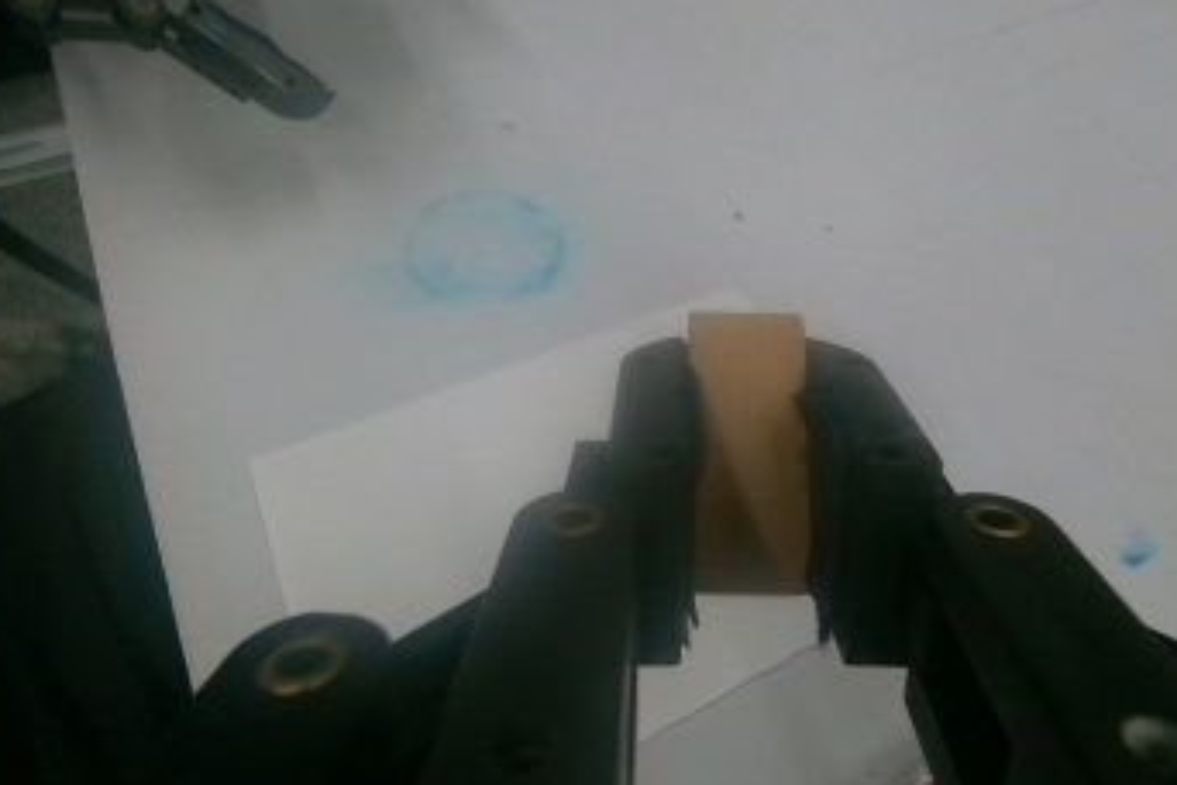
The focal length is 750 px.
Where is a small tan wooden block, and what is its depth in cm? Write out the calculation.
Pixel: (745, 349)
Endpoints: (746, 313), (752, 592)
Size in the image = √((752 - 746)² + (592 - 313)²) = 279 px
Real size ≈ 4.0 cm
Depth = focal length · real size / size in the image = 750 · 4.0 / 279 = 10.8 cm
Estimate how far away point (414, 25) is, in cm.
27.9
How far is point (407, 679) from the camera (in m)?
0.064
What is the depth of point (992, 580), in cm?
6.4
